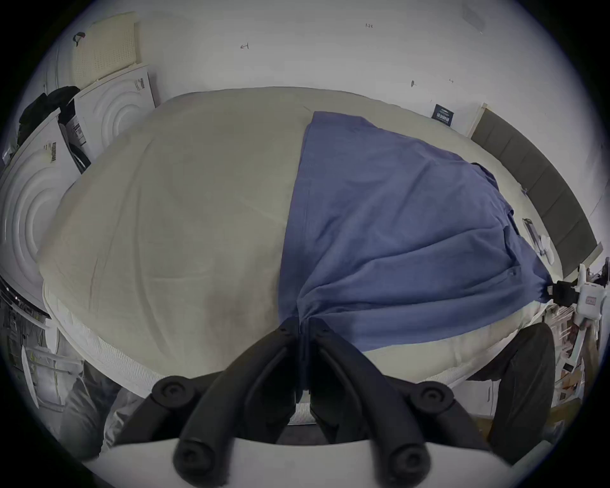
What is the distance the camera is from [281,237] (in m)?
0.188

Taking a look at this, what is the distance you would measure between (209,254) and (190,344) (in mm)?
94

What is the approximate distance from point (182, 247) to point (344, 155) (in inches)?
10.20

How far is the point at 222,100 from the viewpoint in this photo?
1.609ft

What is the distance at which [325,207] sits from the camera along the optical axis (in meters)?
0.203

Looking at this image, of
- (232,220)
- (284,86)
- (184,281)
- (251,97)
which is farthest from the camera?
(284,86)

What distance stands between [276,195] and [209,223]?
0.286 ft

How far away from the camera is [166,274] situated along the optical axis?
156 millimetres

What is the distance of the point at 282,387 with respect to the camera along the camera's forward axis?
0.069m

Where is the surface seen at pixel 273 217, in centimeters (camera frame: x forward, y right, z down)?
(19.9, -3.6, -3.1)

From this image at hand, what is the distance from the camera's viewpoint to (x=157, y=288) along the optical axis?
14.9cm

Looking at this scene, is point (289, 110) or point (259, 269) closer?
point (259, 269)

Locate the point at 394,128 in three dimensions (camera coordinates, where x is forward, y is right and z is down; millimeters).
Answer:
(427, 268, -351)

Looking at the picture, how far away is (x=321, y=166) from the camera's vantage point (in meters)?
0.242

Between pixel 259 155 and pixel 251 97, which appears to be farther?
pixel 251 97

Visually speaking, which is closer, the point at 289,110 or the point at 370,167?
the point at 370,167

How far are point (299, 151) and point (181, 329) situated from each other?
0.296 meters

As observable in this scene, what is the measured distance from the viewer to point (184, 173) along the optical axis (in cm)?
23.2

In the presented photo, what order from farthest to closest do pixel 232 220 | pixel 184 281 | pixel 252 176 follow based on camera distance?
pixel 252 176 → pixel 232 220 → pixel 184 281

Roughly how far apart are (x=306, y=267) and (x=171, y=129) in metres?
0.533

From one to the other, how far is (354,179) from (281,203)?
104 mm

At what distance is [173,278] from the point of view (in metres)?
0.156

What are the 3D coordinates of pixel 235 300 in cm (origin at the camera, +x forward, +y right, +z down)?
(15.5, -6.5, 5.2)
